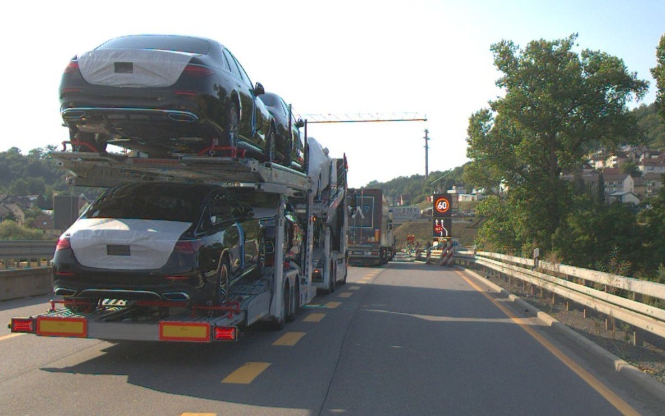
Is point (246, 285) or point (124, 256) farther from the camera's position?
point (246, 285)

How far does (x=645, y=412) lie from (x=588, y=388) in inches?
44.0

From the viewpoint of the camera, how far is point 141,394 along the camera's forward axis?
27.8 ft

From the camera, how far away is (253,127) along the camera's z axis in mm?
12147

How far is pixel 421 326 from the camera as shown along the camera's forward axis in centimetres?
1528

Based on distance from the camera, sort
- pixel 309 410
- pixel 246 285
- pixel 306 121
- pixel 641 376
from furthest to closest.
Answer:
pixel 306 121
pixel 246 285
pixel 641 376
pixel 309 410

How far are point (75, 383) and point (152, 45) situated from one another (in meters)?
3.54

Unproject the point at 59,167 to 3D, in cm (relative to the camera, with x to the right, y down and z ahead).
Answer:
(-333, -47, 1125)

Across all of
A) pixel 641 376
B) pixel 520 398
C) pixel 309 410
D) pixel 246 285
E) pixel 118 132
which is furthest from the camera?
pixel 246 285

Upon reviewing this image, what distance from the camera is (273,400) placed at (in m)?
8.24

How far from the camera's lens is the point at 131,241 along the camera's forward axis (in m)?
9.71

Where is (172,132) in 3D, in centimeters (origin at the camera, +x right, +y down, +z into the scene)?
(-192, -87, 1100)

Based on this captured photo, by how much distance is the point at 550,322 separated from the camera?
15932 mm

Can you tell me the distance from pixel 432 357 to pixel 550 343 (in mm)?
2565

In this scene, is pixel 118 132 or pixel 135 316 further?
pixel 135 316

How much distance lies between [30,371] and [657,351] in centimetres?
795

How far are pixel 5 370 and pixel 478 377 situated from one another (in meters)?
5.11

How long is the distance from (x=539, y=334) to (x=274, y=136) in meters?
5.12

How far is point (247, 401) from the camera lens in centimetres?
820

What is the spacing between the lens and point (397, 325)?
15297 mm

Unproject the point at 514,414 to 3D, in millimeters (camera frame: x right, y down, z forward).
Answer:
(1572, 1699, 7716)

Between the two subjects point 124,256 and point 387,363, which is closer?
point 124,256

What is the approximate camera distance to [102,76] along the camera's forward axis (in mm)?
9775
